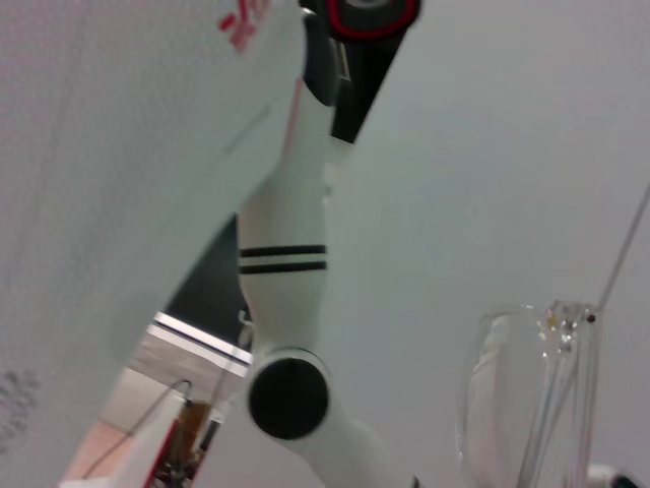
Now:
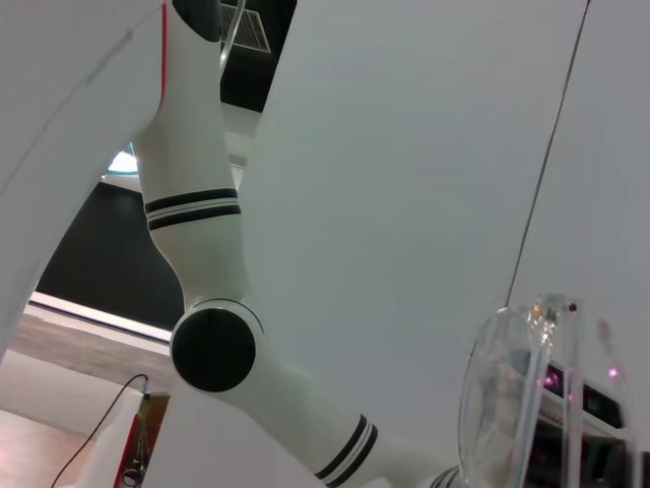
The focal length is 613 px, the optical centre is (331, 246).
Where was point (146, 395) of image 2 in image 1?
[188, 402]
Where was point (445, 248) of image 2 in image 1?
[515, 313]
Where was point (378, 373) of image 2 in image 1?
[430, 429]
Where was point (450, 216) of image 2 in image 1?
[524, 280]
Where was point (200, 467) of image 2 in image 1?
out of view
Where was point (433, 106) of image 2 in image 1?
[519, 168]
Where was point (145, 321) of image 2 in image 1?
[192, 324]
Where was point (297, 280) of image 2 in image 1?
[361, 322]
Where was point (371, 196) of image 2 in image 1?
[445, 250]
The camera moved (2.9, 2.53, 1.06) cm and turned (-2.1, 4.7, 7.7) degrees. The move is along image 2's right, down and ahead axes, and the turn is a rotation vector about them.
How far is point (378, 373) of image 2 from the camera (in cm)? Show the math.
Same point in image 1: (430, 429)
Lens distortion: small
With the camera's turn undone = (430, 429) rotated by (2.1, -4.7, -7.7) degrees = (400, 392)
Parallax in x = 400 - 378 = 22 px
Pixels from centre = 400 - 331 = 69 px
Depth = (focal length * move right - pixels from centre * move ahead) / parallax = (613 * 2.9 - 69 * 1.06) / 22 = (1777.7 - 73.14) / 22 = 1704.56 / 22 = 77.5 cm
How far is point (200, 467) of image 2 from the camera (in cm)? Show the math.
Same point in image 1: out of view, so can't triangulate
Depth ~ 77.8 cm
